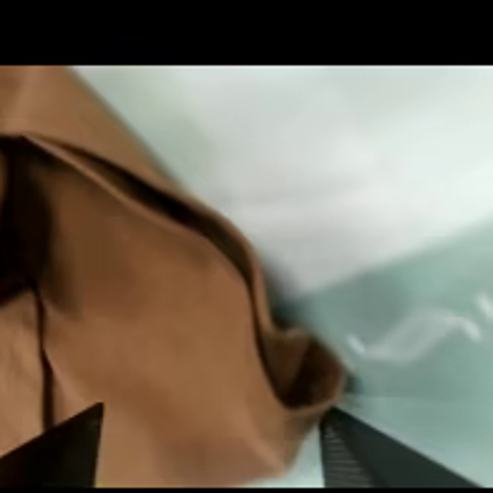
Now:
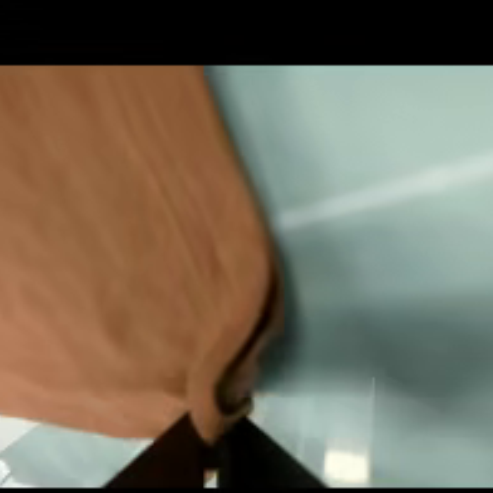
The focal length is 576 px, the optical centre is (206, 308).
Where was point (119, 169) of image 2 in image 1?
out of view
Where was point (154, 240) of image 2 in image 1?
out of view
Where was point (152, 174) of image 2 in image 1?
out of view
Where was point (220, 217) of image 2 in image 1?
out of view
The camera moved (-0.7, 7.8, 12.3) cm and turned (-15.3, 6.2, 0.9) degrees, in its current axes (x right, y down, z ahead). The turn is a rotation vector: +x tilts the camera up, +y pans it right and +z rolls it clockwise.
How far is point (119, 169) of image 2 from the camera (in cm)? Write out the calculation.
In image 1: out of view, so can't triangulate
Estimated depth ≈ 15.4 cm
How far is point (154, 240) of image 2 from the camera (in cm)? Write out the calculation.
In image 1: out of view, so can't triangulate
Estimated depth ≈ 16.2 cm
